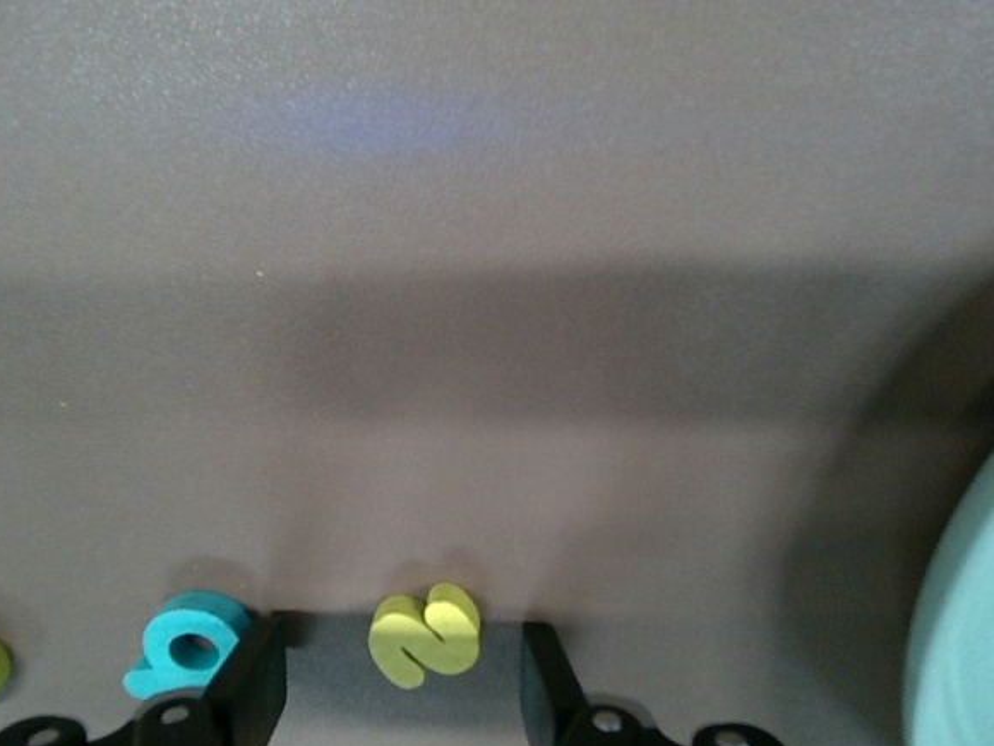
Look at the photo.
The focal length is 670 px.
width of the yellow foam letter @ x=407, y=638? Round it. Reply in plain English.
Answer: My estimate is 2 centimetres.
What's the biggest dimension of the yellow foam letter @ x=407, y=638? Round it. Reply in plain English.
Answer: It's 3 centimetres long.
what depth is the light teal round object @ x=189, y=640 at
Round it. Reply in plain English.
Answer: It's roughly 16 centimetres from the lens.
